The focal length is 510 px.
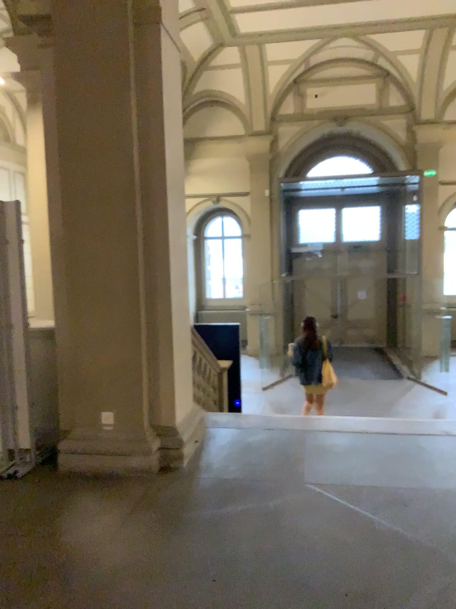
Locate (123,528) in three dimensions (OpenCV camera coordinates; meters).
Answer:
(-0.59, 1.26, 2.84)

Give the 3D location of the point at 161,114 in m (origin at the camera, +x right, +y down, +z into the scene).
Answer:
(-0.47, -1.32, 3.58)

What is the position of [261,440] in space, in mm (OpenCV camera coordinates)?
(265, 1123, 4168)

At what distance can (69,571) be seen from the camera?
2.45 meters

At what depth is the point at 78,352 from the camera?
3.68m

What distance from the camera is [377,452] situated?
12.7 feet

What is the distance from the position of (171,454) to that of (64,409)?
0.88 meters

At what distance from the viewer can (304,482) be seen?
335 centimetres

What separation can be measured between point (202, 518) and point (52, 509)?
935 millimetres

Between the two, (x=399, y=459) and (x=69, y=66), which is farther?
(x=399, y=459)

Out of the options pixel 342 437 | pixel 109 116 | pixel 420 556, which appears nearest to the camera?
pixel 420 556

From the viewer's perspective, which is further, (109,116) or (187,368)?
(187,368)

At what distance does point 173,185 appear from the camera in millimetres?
3637

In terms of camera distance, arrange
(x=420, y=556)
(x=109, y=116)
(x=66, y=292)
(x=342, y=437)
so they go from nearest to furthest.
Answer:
(x=420, y=556)
(x=109, y=116)
(x=66, y=292)
(x=342, y=437)

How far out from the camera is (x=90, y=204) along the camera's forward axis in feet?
11.6

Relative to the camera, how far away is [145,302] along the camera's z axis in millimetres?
3588

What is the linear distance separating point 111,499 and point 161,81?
9.26ft

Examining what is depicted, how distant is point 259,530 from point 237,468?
2.77ft

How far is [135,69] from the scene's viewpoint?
136 inches

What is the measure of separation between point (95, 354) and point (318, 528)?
74.5 inches

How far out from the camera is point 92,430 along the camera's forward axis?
367 cm

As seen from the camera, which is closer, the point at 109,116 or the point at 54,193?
the point at 109,116

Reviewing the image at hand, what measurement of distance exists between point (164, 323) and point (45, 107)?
1.80 m
